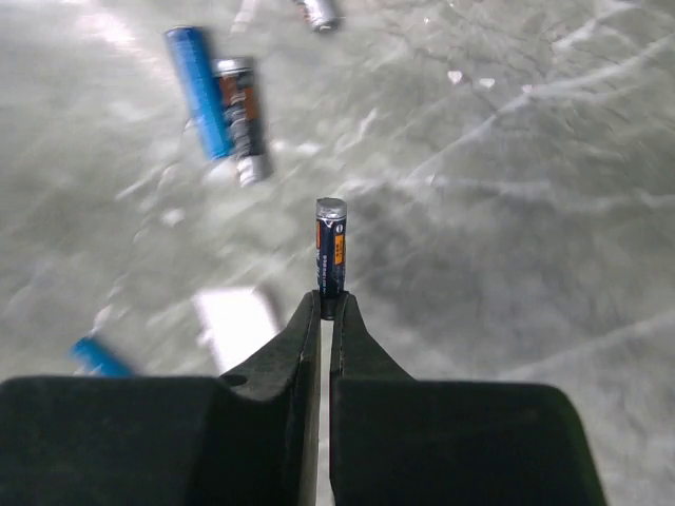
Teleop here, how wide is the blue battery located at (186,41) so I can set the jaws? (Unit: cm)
1.1cm
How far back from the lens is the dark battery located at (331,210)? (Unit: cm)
12.5cm
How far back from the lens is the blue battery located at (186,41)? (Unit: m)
0.133m
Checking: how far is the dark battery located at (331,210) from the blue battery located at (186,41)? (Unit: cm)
7.3cm
